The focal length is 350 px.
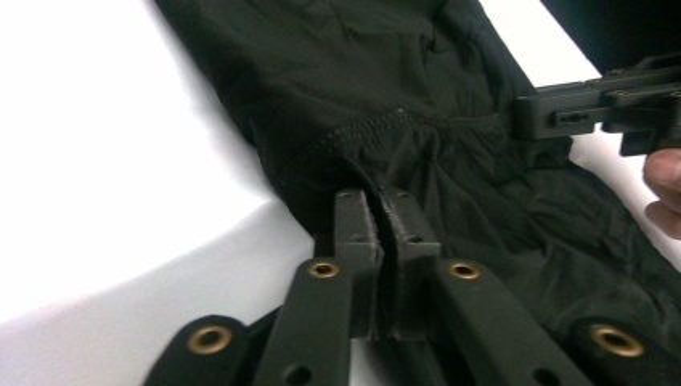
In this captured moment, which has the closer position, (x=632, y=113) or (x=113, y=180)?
(x=113, y=180)

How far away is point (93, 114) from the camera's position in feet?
0.334

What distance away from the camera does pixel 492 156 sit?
0.630 ft

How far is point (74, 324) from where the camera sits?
0.259 feet

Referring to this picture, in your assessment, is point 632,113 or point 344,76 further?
point 632,113

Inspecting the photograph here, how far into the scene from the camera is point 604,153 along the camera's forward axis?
10.62 inches

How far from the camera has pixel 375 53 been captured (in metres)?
0.170

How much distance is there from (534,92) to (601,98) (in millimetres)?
36

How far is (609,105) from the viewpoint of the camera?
0.618ft

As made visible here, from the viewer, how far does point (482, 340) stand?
0.170 feet

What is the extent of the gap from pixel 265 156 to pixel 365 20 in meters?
0.109

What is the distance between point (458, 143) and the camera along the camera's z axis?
0.607 ft

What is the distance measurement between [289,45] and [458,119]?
0.338ft

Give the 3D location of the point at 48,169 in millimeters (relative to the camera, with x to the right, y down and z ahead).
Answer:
(-76, -6, 90)

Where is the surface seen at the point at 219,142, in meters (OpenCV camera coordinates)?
(-0.036, -0.015, 0.103)

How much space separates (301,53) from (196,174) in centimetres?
5.7

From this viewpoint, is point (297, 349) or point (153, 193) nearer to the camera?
point (297, 349)
